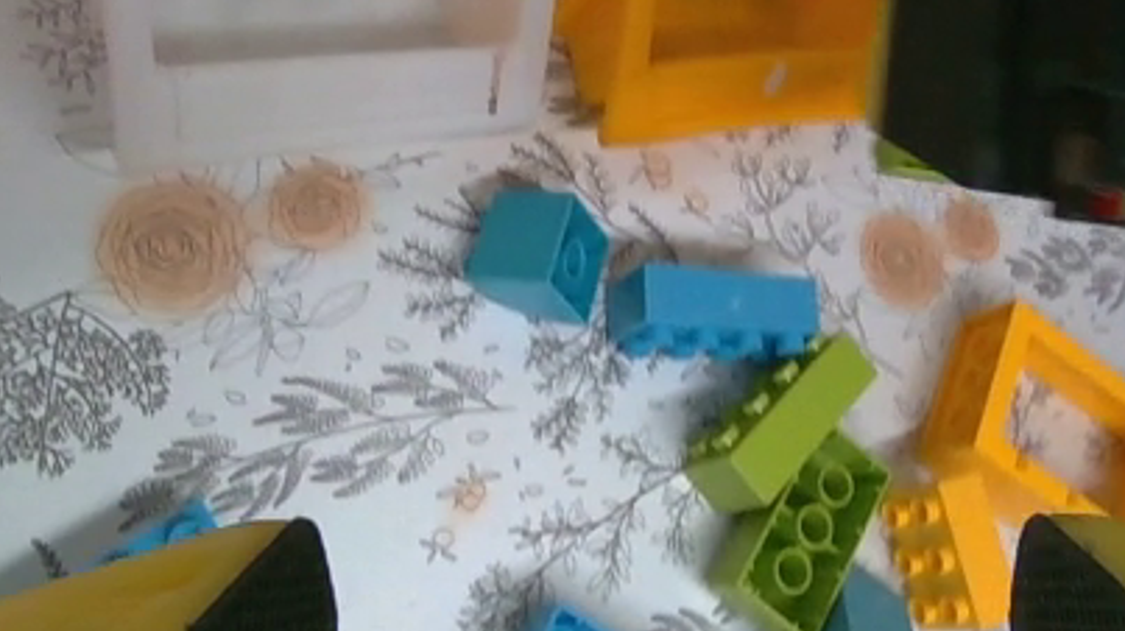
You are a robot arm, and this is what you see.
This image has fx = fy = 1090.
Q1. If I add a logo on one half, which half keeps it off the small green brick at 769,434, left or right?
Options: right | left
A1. left

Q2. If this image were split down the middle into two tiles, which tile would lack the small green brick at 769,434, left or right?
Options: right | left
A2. left

